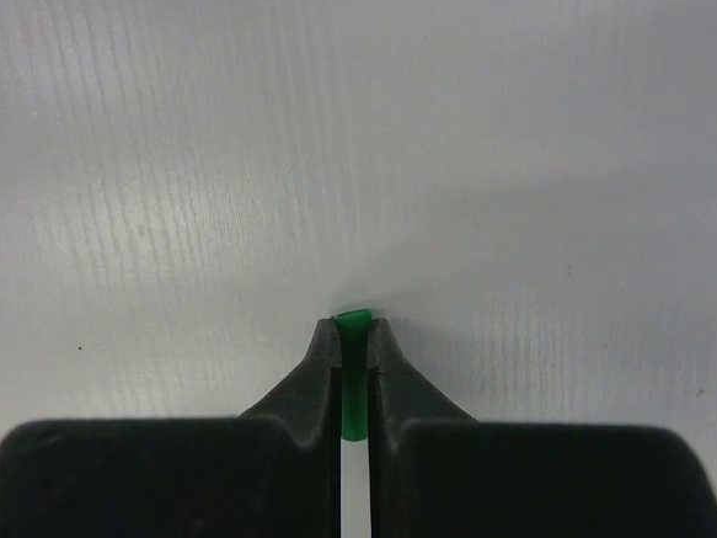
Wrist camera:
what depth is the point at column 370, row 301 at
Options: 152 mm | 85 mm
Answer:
152 mm
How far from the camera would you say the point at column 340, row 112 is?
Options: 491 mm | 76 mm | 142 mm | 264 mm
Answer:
142 mm
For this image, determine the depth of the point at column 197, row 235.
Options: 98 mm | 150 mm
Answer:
150 mm
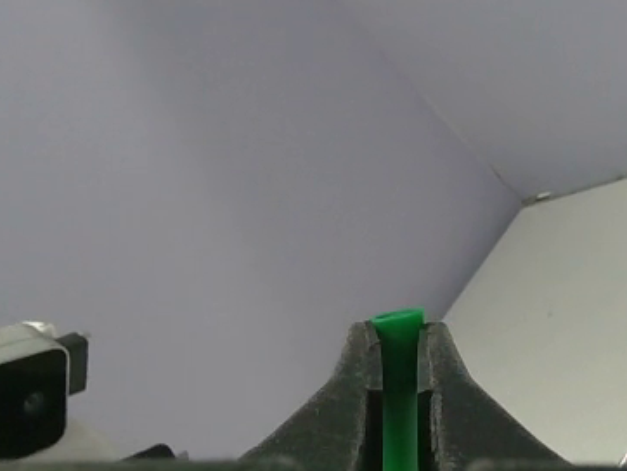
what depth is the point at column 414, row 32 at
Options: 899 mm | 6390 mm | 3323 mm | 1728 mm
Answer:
899 mm
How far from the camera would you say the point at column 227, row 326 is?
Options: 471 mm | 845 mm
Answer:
845 mm
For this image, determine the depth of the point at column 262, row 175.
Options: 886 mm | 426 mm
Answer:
886 mm
